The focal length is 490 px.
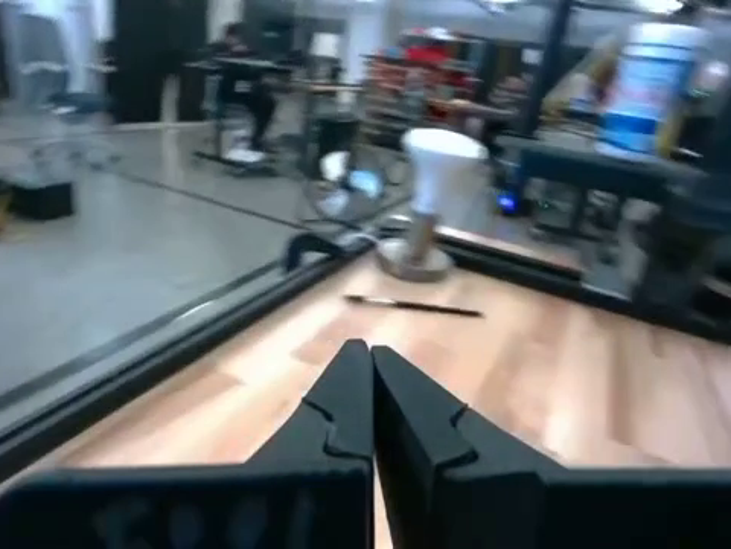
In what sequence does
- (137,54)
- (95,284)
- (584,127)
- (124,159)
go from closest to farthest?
1. (584,127)
2. (95,284)
3. (124,159)
4. (137,54)

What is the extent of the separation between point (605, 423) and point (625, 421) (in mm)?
21

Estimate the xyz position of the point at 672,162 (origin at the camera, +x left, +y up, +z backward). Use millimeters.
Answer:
(-513, 188, -861)

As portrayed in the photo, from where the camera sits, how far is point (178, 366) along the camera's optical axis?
15.12 inches

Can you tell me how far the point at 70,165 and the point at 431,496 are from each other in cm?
455.6

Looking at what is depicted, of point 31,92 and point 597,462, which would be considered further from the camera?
point 31,92

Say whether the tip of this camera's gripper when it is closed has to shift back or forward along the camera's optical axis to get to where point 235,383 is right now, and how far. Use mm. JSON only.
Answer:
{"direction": "forward", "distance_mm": 275}

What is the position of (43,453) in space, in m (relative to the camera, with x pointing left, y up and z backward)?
(0.197, -0.110, -0.285)

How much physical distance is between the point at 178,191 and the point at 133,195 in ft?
1.190

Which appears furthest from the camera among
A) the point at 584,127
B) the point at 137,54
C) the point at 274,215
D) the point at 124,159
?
the point at 137,54

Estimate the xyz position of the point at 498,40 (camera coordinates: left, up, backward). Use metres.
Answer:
(-1.140, 2.014, -4.336)

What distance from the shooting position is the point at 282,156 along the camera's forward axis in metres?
4.564

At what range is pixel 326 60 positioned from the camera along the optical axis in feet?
15.316

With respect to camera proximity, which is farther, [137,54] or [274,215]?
[137,54]

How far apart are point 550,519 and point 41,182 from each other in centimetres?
334.8

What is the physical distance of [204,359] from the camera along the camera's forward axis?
1.334 ft

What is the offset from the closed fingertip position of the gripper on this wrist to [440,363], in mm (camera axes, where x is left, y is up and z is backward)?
(-67, -63, -353)

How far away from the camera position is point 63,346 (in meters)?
1.723

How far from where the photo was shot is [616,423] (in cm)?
41.9

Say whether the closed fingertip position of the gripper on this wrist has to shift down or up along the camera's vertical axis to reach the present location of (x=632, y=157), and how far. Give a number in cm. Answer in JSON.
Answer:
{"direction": "up", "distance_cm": 22.0}

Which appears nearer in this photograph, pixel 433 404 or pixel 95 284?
pixel 433 404

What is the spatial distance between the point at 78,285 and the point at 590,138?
211.4 cm

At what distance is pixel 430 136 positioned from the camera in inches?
23.76

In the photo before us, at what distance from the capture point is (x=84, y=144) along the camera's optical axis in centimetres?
448.1

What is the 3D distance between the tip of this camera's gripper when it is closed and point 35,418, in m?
0.284

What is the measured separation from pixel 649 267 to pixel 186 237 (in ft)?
8.712

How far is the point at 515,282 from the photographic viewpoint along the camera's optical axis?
2.218 feet
